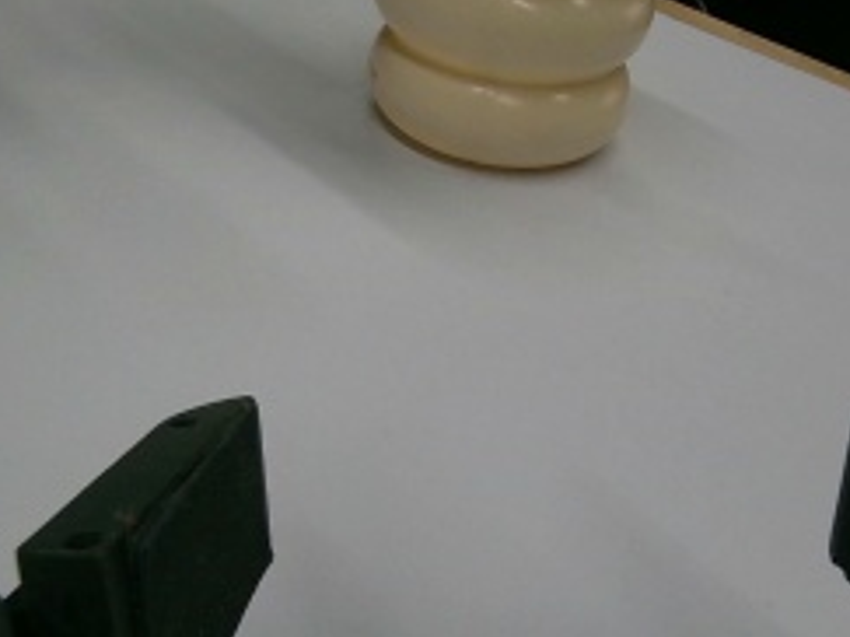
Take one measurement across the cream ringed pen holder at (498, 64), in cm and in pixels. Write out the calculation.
Real span ≈ 9.5 cm
Opposite edges: (372, 80), (627, 80)
Apparent span = 627 − 372 = 255 px
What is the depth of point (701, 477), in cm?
18.8
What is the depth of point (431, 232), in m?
0.250
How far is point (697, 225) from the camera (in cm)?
27.5
